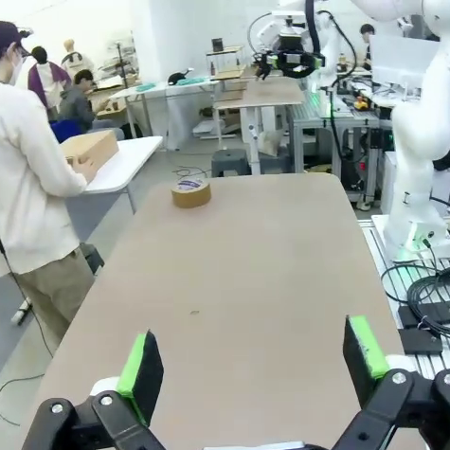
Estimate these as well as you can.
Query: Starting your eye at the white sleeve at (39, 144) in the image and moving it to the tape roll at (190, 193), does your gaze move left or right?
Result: Right
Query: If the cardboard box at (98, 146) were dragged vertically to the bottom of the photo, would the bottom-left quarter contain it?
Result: Yes
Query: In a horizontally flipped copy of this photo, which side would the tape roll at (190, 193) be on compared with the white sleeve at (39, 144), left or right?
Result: Left
